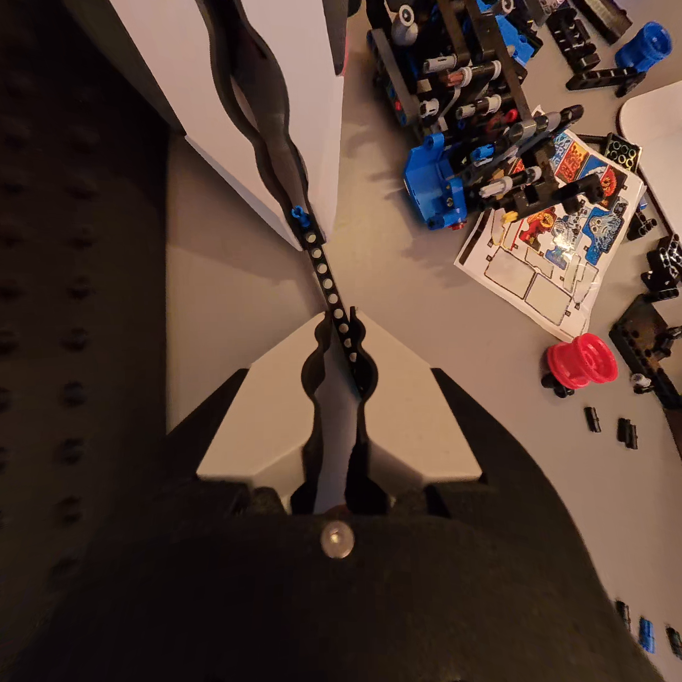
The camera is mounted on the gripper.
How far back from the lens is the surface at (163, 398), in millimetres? 132 millimetres
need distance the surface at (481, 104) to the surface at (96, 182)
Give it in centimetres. 18.2 centimetres
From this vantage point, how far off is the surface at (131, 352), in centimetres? 12.2 centimetres
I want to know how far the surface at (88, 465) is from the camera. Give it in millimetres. 111 millimetres
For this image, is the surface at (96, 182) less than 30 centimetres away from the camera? Yes
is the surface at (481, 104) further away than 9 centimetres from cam Yes
